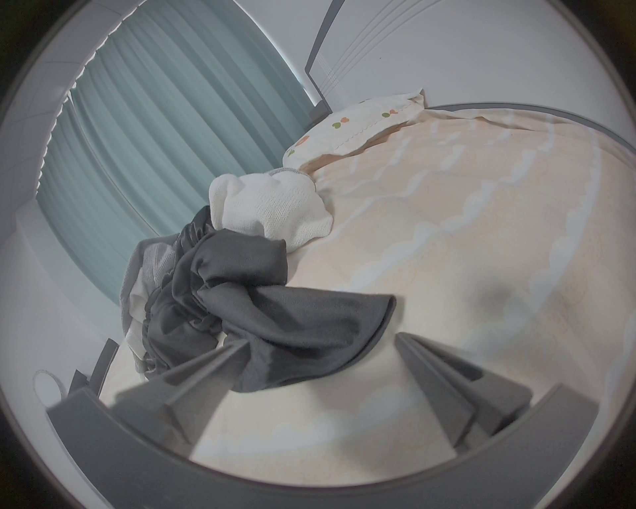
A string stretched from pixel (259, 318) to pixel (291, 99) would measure 58.9 inches.
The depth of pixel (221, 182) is 7.7 inches.
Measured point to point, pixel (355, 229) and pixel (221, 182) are 7.0 inches apart.
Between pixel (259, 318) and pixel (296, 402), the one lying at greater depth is pixel (259, 318).
